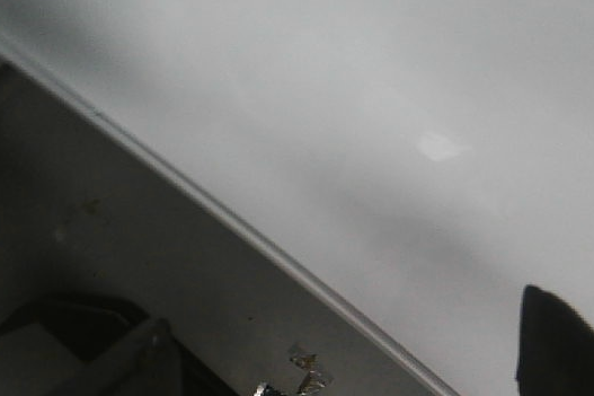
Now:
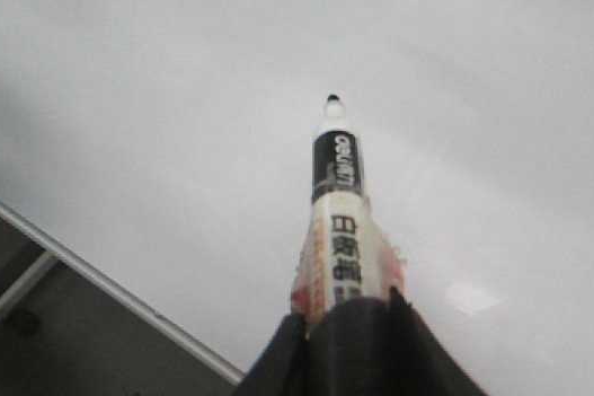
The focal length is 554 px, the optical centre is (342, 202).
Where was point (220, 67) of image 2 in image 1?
out of view
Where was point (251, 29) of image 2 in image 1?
out of view
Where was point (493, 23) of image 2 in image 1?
out of view
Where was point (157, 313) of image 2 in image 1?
[101, 106]
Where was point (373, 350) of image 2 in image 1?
on the gripper
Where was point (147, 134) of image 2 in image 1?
out of view
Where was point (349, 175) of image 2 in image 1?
moved
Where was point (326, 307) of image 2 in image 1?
moved
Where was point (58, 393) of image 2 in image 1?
[14, 193]
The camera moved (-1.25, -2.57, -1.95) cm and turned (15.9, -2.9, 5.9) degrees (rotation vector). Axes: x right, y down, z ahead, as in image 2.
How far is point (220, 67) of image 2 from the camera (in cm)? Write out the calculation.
In image 1: out of view, so can't triangulate
Depth by eye ≈ 34.7 cm
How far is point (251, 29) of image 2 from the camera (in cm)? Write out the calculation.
In image 1: out of view, so can't triangulate
Depth by eye ≈ 32.5 cm
